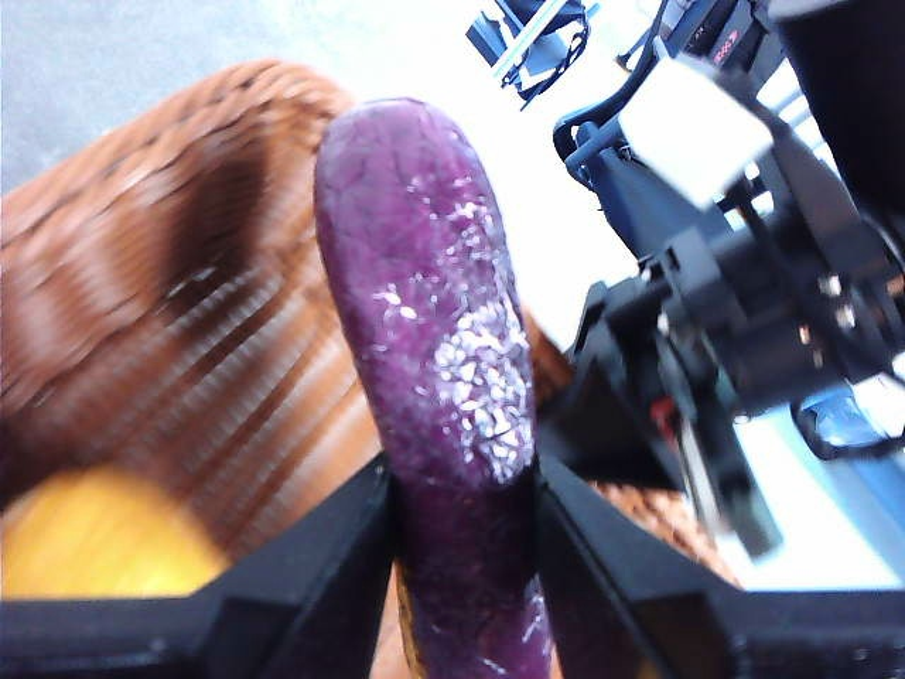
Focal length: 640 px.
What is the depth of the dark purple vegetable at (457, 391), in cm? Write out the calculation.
Actual size ≈ 2.7 cm
Endpoints: (374, 410), (532, 374)
Apparent size = sqrt((532 - 374)^2 + (410 - 374)^2) = 162 px
Depth = focal length * actual size / apparent size = 640 * 2.7 / 162 = 10.7 cm
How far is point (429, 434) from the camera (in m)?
0.101
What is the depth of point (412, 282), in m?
0.096
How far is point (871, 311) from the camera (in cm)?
19.8
